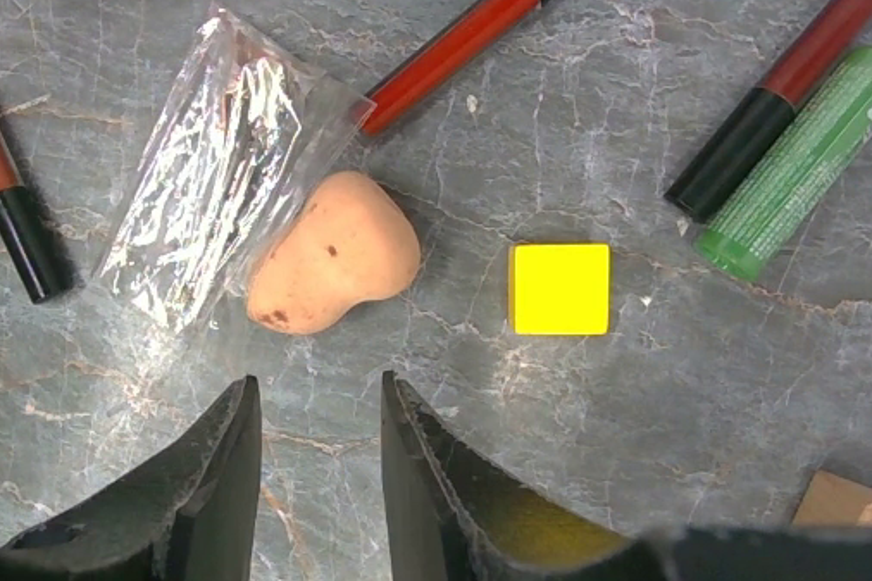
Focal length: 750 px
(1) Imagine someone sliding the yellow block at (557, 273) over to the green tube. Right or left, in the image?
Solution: Right.
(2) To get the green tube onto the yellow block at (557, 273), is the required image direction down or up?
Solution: Down.
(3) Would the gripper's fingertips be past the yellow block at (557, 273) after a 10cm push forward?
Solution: Yes.
